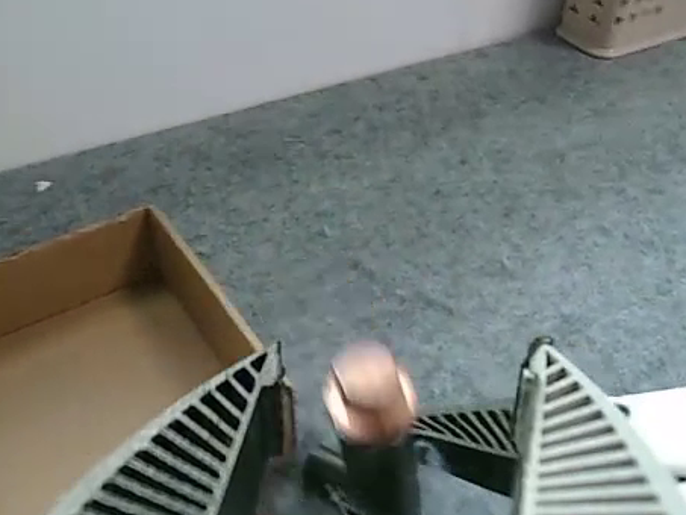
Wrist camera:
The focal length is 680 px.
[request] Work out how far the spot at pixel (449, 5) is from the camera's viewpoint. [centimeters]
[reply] 61cm
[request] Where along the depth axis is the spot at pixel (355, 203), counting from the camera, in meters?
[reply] 0.48m
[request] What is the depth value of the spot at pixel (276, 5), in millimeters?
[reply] 521mm
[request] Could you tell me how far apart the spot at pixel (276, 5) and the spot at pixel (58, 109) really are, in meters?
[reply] 0.18m
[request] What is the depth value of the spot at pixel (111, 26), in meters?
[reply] 0.47m
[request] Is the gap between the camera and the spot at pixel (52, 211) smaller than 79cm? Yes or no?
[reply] yes
